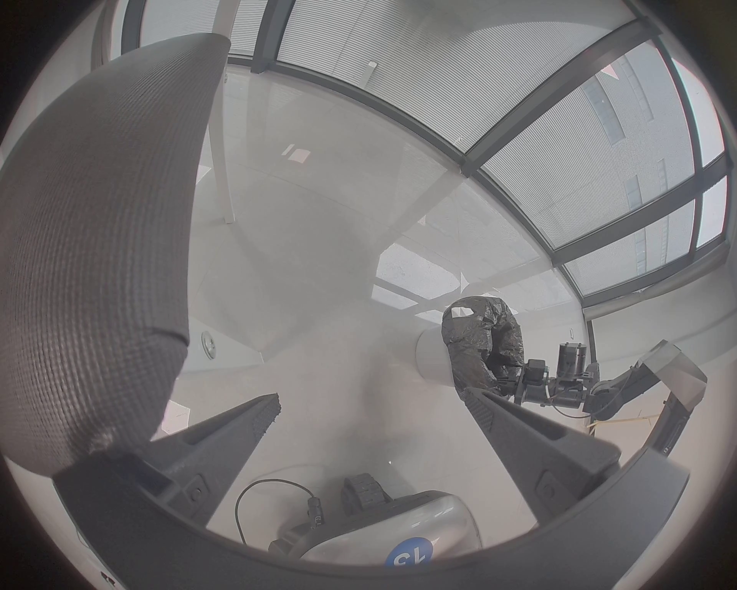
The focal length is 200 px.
Q: how far the point at (379, 312) from the point at (481, 247)
Report lengths in m. Answer in JSON.
A: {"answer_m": 0.724}
Q: Is it the case that the point at (379, 312) is closer to the camera than the point at (334, 454)? Answer in JSON.
A: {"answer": false}
Q: How far apart, point to point, are the point at (463, 161) and the point at (242, 392) in m? Answer in JSON.
A: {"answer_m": 1.634}
Q: how about the point at (414, 373), is it farther than 0.3 m from the camera
Answer in JSON.
A: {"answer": true}
Q: Could you check which is nearer to the camera, the point at (481, 247) or the point at (463, 161)? Answer in JSON.
A: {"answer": "point at (481, 247)"}
Q: Please determine how far apart the point at (414, 373) and the point at (334, 454) are. Report lengths in m. Answer in JSON.
A: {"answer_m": 0.313}
Q: Let me know the depth of the point at (242, 392). Report lengths in m. Answer in JSON.
A: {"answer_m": 0.362}
Q: The point at (443, 150) — depth in m? Answer in JSON.
A: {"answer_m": 1.071}
